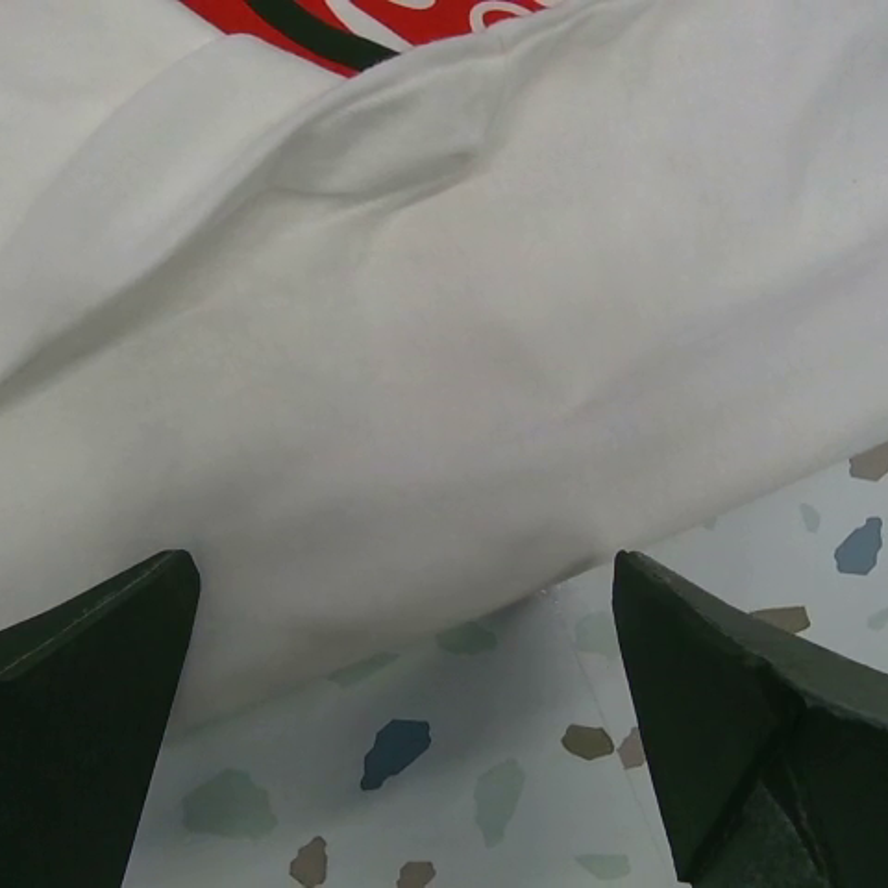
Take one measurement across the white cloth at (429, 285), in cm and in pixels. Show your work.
Actual span ≈ 12.5 cm
Edge pixels: (429, 47), (429, 631)
Apparent span = 631 - 47 = 584 px
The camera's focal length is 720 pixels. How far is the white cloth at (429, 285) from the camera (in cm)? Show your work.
Distance from the camera = focal length · actual span / apparent span = 720 · 12.5 / 584 = 15.4 cm
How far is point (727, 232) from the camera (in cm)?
18.3
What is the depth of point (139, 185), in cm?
15.1
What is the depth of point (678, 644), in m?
0.111
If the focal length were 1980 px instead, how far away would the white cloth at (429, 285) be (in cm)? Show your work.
Distance from the camera = focal length · actual span / apparent span = 1980 · 12.5 / 584 = 42.4 cm
